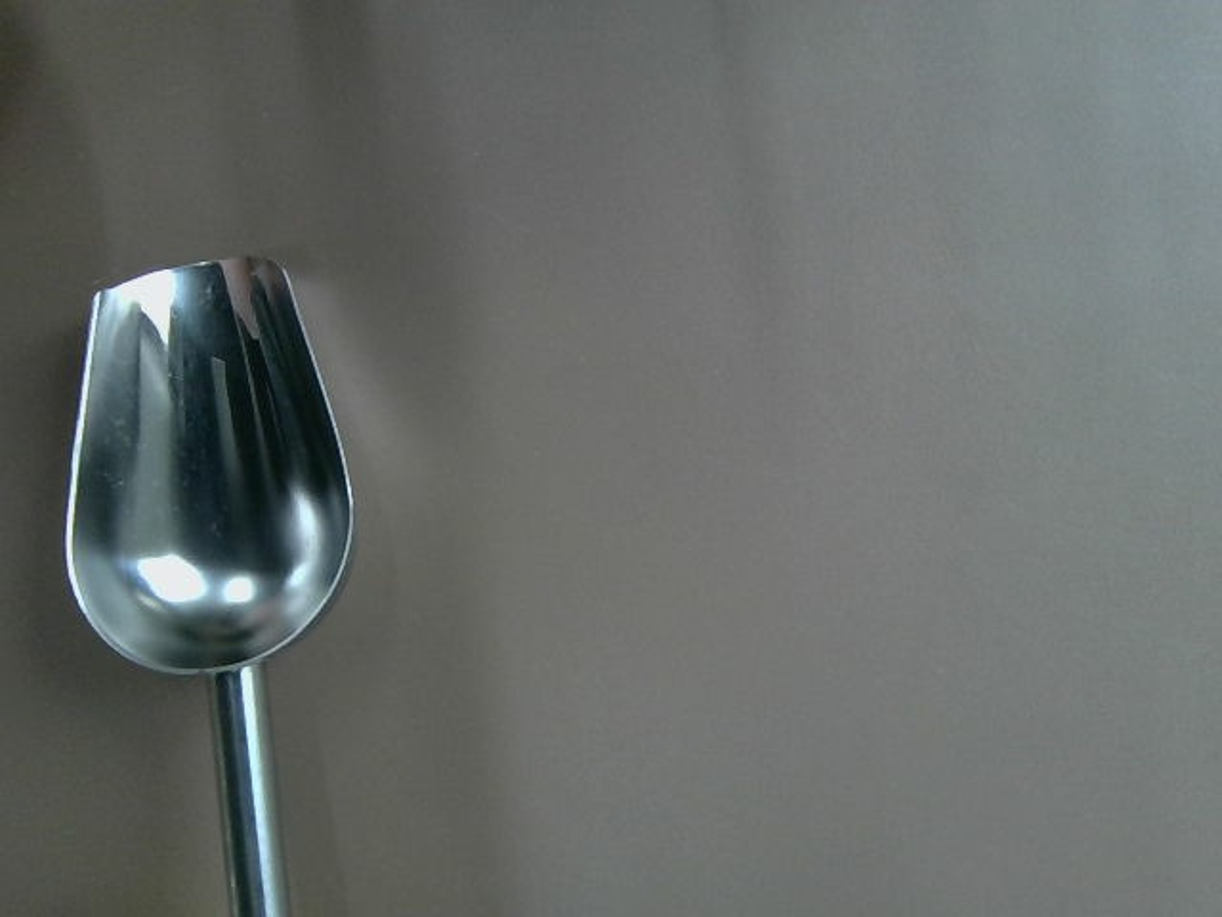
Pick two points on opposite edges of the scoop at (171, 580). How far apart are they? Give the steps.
Actual span ≈ 8.7 cm
Edge pixels: (68, 573), (333, 593)
Apparent span = √((333 - 68)² + (593 - 573)²) = 266 px
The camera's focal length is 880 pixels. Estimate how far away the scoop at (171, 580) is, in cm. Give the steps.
Distance = focal length × actual span / apparent span = 880 × 8.7 / 266 = 28.8 cm
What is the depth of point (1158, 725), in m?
0.34
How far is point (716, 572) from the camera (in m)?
0.34
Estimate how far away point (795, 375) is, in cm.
33.6
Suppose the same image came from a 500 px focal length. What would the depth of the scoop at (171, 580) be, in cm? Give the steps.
Distance = focal length × actual span / apparent span = 500 × 8.7 / 266 = 16.4 cm
